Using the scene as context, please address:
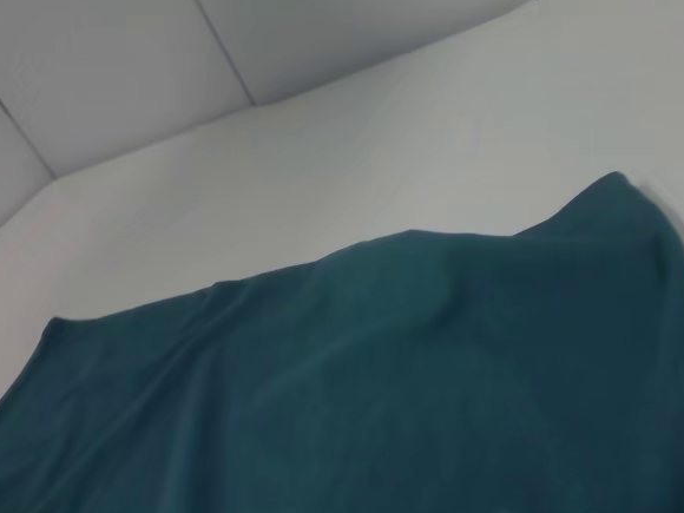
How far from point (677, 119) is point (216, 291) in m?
0.355

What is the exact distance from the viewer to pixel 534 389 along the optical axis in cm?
33.3

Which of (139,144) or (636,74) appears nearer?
(636,74)

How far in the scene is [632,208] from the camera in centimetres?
40.2

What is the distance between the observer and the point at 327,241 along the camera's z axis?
569 millimetres

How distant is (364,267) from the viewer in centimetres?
48.3

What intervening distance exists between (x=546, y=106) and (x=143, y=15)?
1.882 feet

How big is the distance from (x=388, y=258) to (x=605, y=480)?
224 mm

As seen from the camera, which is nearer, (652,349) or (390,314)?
(652,349)

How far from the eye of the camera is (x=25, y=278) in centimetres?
82.1

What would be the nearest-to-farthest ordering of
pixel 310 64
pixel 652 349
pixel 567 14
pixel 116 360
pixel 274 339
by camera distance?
1. pixel 652 349
2. pixel 274 339
3. pixel 116 360
4. pixel 567 14
5. pixel 310 64

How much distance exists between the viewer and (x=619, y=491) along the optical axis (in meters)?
0.272

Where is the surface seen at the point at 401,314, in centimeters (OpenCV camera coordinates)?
(3.6, 3.5, 42.5)

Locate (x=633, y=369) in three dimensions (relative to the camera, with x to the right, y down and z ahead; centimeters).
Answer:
(13.0, 5.0, 31.6)

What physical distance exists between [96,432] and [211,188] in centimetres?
37.7

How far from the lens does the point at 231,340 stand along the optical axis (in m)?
0.492

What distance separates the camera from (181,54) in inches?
37.53

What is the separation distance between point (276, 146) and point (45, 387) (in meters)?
0.374

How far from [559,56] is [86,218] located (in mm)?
591

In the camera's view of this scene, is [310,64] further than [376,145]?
Yes

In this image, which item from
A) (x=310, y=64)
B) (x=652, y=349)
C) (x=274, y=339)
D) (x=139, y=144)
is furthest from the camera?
(x=139, y=144)

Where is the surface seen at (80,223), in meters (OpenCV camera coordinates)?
(-0.325, -0.041, 0.904)

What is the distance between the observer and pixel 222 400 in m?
0.437
